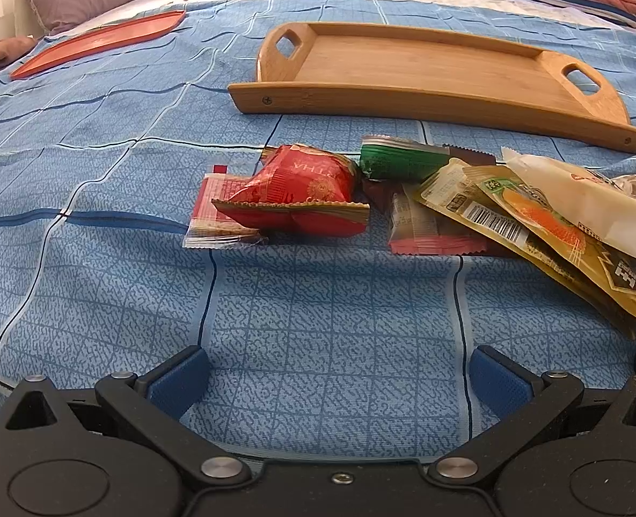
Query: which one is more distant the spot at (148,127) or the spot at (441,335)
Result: spot at (148,127)
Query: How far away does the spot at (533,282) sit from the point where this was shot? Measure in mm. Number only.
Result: 165
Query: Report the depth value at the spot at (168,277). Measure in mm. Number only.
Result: 180
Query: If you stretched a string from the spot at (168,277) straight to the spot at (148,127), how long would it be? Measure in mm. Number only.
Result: 181
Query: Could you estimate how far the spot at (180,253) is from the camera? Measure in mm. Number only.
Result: 185
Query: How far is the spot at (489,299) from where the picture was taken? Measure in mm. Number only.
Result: 163
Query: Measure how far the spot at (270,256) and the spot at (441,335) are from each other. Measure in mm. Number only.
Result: 80
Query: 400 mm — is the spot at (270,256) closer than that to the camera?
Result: Yes.
